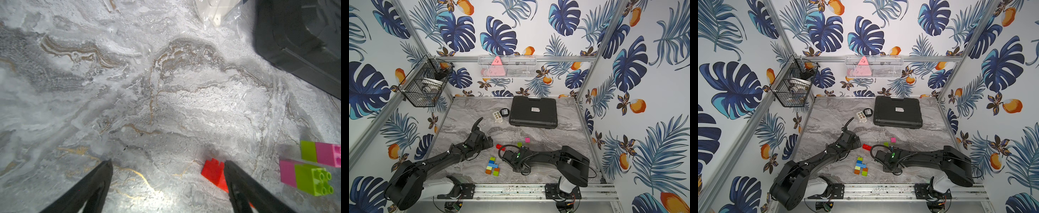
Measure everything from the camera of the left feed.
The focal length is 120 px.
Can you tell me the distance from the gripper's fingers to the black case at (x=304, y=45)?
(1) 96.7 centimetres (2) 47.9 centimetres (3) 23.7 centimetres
3

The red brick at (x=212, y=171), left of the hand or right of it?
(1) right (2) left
1

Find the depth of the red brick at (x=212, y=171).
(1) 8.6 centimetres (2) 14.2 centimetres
2

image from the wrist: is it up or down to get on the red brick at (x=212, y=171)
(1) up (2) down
2

